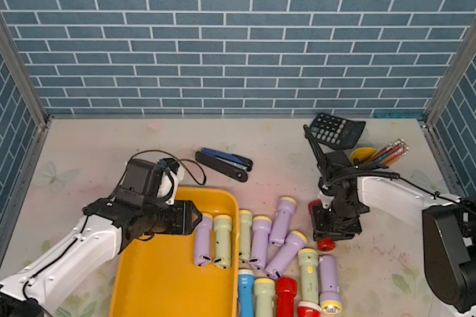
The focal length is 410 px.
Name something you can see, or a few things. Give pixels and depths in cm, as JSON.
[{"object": "black and blue stapler", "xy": [235, 166], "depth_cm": 110.1}, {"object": "blue flashlight", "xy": [247, 277], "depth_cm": 88.1}, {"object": "green flashlight", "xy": [264, 288], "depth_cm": 85.5}, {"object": "red flashlight lower plain", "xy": [285, 298], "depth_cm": 86.0}]
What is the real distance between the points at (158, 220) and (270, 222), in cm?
33.3
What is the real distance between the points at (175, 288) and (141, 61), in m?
0.611
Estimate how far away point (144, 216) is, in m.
0.667
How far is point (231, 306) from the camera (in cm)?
81.4
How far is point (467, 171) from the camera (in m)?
1.116
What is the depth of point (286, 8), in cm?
101.3
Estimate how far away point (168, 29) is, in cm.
105.5
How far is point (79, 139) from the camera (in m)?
1.199
